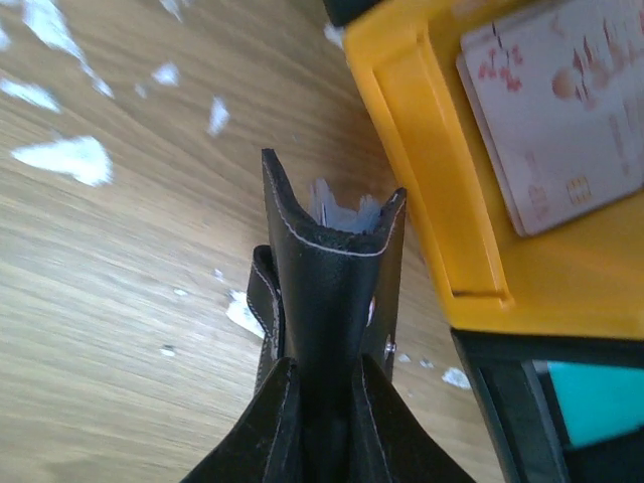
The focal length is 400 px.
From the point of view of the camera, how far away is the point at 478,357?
0.511 feet

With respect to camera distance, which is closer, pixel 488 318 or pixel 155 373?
pixel 488 318

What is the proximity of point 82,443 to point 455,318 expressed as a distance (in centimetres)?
17.6

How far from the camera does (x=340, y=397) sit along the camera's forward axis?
0.239 ft

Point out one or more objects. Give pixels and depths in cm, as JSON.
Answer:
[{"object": "pale pinkish-grey card", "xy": [564, 111], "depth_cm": 16.4}, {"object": "card holder", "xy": [327, 293], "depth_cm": 6.9}, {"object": "teal card", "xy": [603, 403], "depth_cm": 19.9}]

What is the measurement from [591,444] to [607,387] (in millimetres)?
32

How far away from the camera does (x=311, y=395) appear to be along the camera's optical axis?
7.4 cm

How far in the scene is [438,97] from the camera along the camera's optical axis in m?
0.125

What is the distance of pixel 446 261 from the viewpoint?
14.8 centimetres

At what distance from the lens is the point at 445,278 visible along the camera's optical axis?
151 millimetres

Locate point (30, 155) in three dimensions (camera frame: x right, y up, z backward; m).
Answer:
(-0.115, 0.034, -0.152)

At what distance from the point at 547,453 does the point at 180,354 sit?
0.163 m

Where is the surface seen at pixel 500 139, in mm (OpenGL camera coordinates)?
(76, 44, -168)

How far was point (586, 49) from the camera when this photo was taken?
0.521ft

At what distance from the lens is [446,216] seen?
0.141 metres

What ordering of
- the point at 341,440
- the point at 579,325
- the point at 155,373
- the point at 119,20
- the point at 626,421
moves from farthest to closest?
the point at 626,421
the point at 155,373
the point at 119,20
the point at 579,325
the point at 341,440

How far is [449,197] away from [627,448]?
0.578 ft

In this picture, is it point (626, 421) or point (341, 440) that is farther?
point (626, 421)
